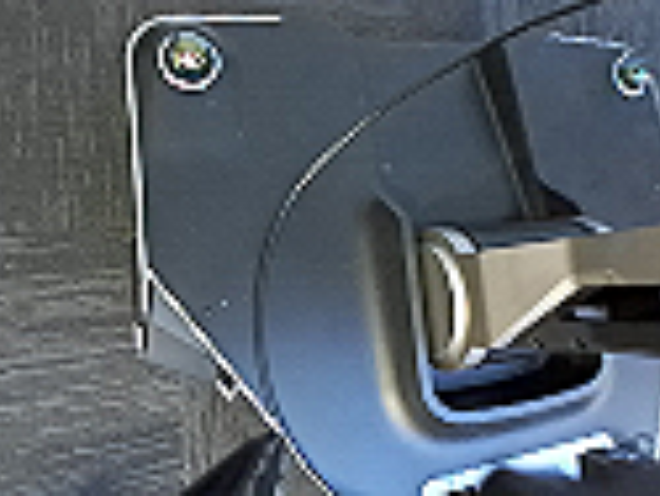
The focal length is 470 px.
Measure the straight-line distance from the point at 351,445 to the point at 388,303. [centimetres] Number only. 12.8
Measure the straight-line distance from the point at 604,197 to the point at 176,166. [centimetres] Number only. 48.2
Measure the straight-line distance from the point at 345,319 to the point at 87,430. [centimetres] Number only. 43.9
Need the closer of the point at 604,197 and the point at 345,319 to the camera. point at 345,319
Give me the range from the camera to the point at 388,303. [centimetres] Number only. 43.0
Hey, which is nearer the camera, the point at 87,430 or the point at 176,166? point at 176,166
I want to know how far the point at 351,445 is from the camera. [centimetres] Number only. 40.4
